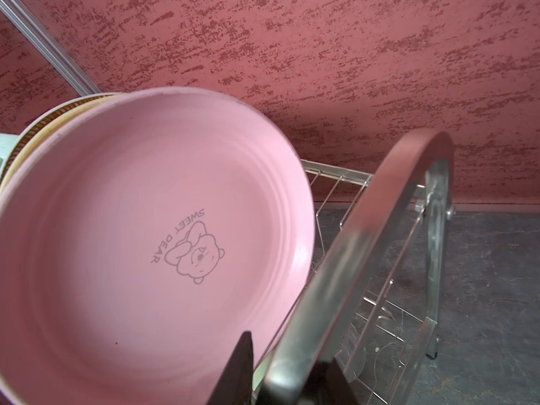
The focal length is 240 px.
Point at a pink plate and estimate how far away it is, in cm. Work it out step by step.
Location: (146, 244)
Opposite edges: (10, 181), (269, 340)
Size in the image = √((269 − 10)² + (340 − 181)²) = 304 px
Actual size ≈ 17.9 cm
Distance from the camera = focal length × actual size ÷ size in the image = 240 × 17.9 ÷ 304 = 14.1 cm
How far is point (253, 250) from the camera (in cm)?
20.1
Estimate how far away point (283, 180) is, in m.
0.191
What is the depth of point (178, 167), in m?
0.156
